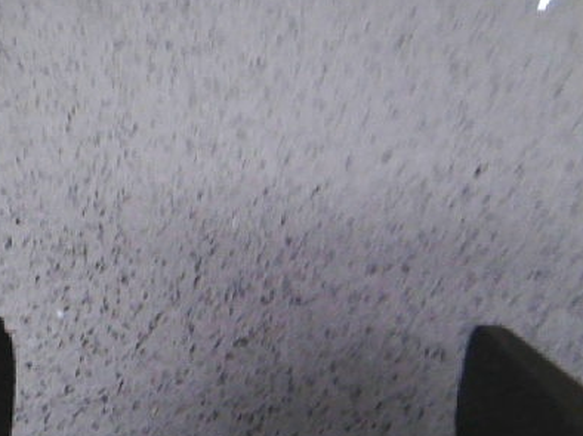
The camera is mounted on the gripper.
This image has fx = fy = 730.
The spot at pixel column 459, row 355 — depth? A rough figure will do.
25 cm
distance camera the spot at pixel column 351, row 123
A rough figure will do.
27 cm
Let me check the distance from the spot at pixel column 122, row 167 to the spot at pixel column 93, row 62. A rough figure will do.
5 cm
Is the separation between the spot at pixel column 122, row 167 and the camera under 20 cm?
No
